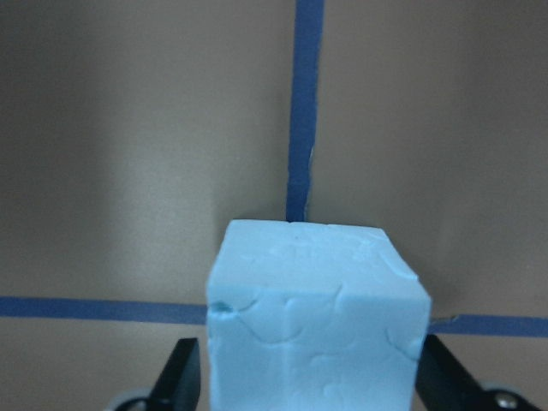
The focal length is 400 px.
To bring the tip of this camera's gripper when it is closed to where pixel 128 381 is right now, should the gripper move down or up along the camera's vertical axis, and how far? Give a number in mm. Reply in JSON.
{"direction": "down", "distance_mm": 24}

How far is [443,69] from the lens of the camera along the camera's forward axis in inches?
5.70

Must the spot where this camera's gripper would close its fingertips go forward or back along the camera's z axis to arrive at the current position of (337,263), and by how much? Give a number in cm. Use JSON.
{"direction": "back", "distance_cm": 3.5}

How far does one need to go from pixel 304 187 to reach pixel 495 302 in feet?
0.312

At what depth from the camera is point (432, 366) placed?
0.130 m

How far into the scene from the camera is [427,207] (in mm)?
158

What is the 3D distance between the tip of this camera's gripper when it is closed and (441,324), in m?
0.061

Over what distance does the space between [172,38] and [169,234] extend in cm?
7.6

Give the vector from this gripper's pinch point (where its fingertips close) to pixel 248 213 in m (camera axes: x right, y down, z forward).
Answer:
(-0.023, -0.054, 0.002)

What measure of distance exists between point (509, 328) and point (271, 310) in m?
0.123

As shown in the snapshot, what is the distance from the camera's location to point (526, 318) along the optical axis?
0.169m

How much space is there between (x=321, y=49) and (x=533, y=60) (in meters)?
0.076

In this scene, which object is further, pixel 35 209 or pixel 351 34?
pixel 35 209

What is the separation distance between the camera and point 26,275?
0.173 metres

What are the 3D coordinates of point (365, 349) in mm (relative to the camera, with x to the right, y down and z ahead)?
(24, 39, 108)

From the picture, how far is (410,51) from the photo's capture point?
0.144 metres

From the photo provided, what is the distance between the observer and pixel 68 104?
15.3 cm

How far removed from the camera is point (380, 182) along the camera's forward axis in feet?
0.513

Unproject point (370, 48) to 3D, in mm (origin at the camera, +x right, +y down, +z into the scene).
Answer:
(34, -57, 144)

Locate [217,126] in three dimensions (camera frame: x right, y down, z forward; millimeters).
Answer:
(-23, -30, 153)

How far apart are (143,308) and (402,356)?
11.4cm

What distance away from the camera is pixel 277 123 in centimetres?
15.2
